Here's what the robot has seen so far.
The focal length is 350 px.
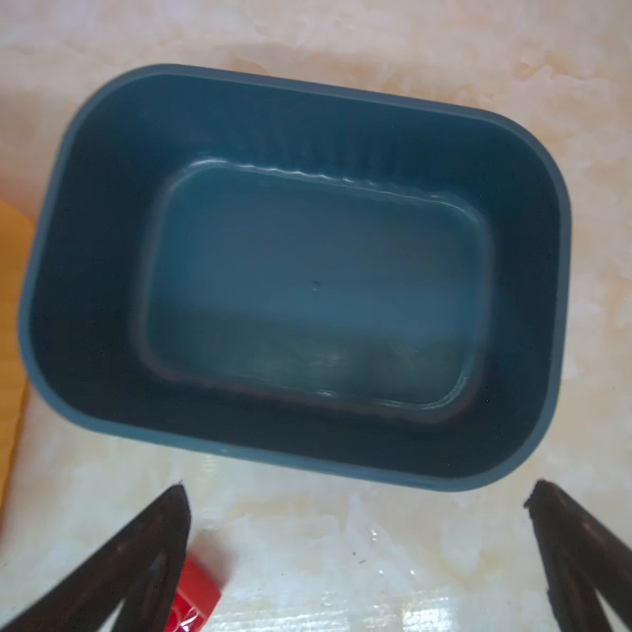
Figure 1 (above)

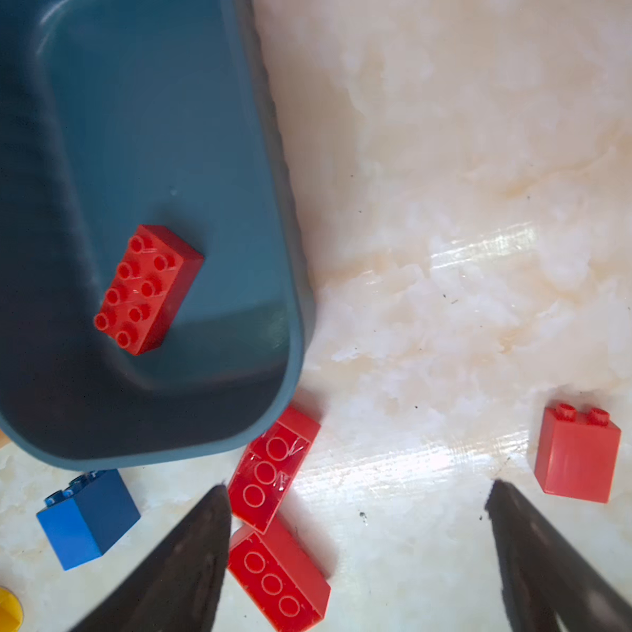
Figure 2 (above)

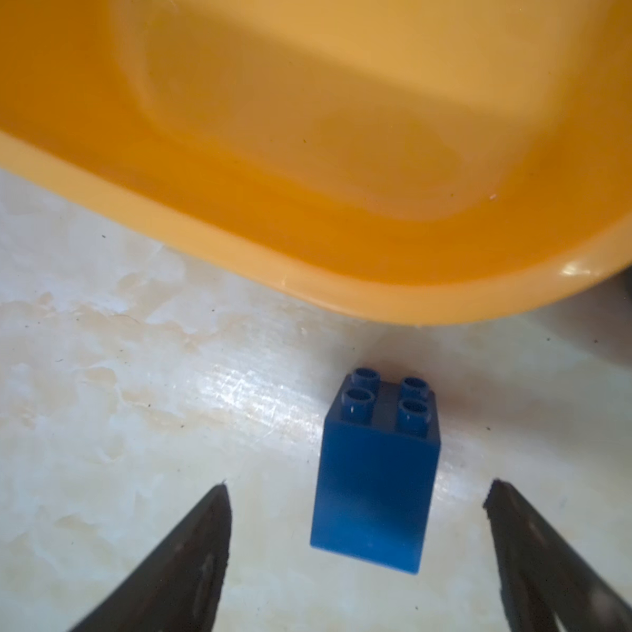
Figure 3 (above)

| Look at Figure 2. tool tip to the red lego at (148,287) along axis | 0.12 meters |
